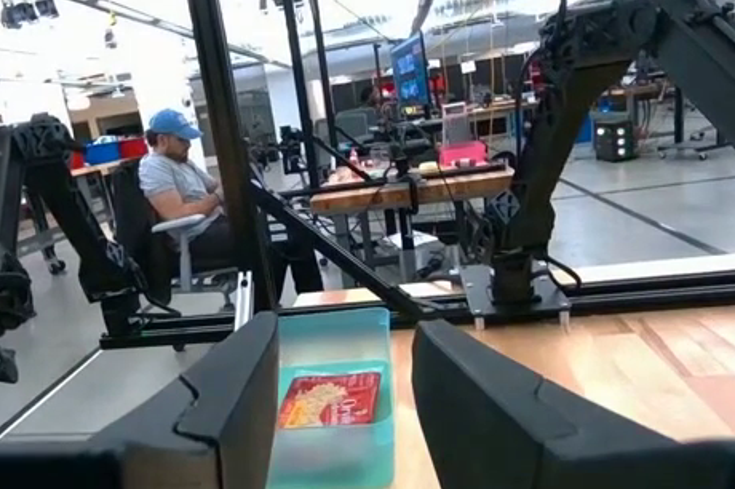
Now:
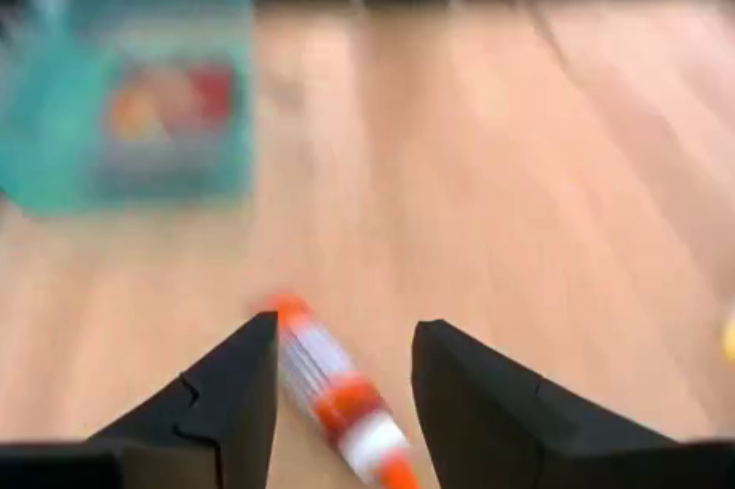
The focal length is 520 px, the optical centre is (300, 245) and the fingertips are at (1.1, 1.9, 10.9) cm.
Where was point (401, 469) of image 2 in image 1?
out of view
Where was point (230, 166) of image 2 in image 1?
[376, 461]
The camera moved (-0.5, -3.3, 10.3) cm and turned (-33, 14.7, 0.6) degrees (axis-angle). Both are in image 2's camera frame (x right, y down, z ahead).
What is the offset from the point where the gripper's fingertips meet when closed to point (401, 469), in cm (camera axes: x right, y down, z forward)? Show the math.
Same point in image 1: out of view, so can't triangulate
Estimated depth ~ 22.4 cm
Right of the camera = (x - centre x) * depth / focal length = (401 - 300) * 22.4 / 520 = 4.4 cm
Down from the camera = (y - centre y) * depth / focal length = (469 - 245) * 22.4 / 520 = 9.6 cm
From the fingertips = (right, down, depth) - fingertips = (4.4, 9.6, 22.4) - (1.1, 1.9, 10.9) = (3.3, 7.7, 11.5) cm
Would closing now pinch that exact spot? no
